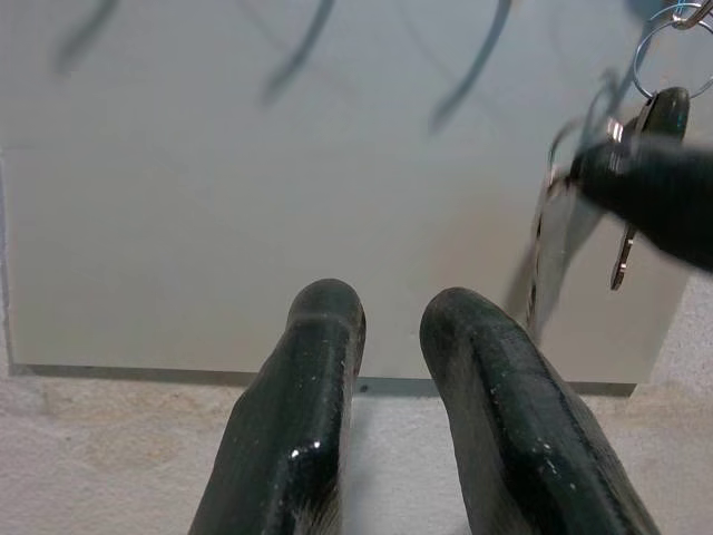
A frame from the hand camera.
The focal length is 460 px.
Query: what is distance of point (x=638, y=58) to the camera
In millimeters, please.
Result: Approximately 176 millimeters.
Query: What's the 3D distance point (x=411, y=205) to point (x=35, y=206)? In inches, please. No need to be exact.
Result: 5 inches
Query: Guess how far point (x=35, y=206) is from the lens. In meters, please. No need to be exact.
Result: 0.15 meters.
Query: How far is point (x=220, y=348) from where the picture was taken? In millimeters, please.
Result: Point (x=220, y=348) sits about 184 millimeters away.
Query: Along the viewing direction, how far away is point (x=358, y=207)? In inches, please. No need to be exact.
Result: It's roughly 7 inches from the lens.
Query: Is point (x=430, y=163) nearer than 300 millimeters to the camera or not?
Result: yes
